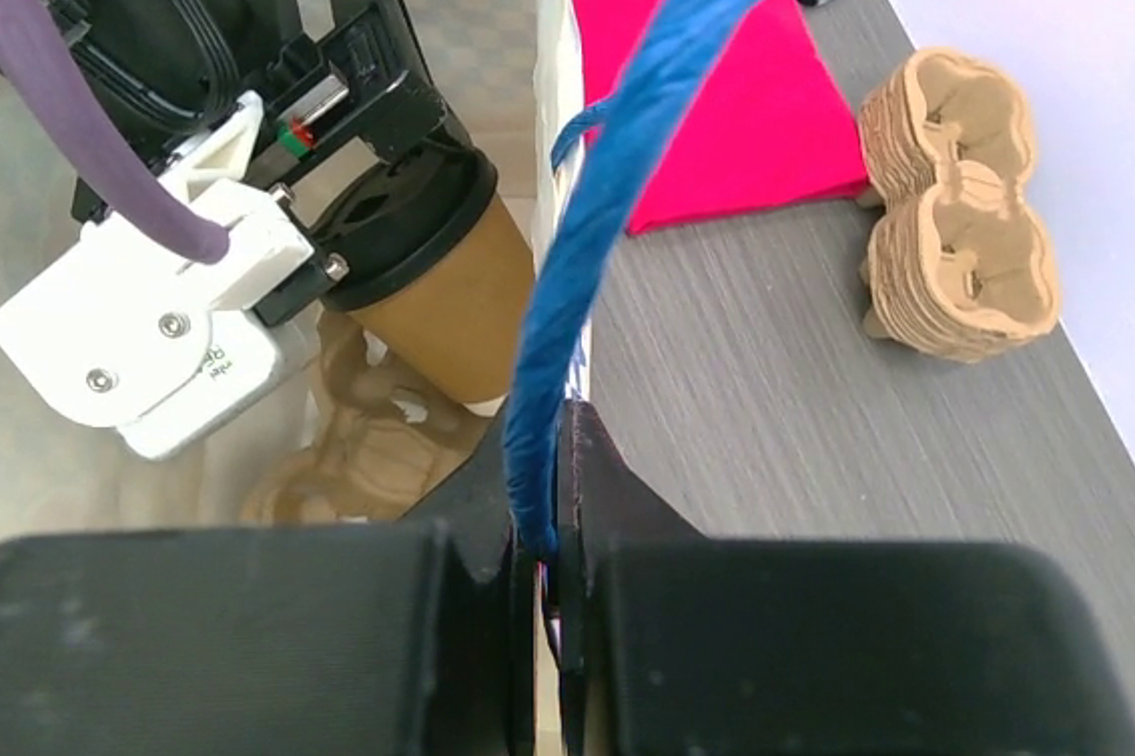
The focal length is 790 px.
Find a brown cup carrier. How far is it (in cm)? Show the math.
Pixel: (959, 275)
Opposite edges: (955, 52), (963, 360)
Size in pixels = √((963 - 955)² + (360 - 52)²) = 308 px
Physical size ≈ 21.9 cm
Depth = focal length × physical size / size in pixels = 790 × 21.9 / 308 = 56.2 cm
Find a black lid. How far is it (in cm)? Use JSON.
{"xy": [408, 211], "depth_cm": 28.6}
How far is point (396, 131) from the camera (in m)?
0.205
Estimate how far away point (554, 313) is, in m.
0.070
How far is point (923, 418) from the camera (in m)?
0.562
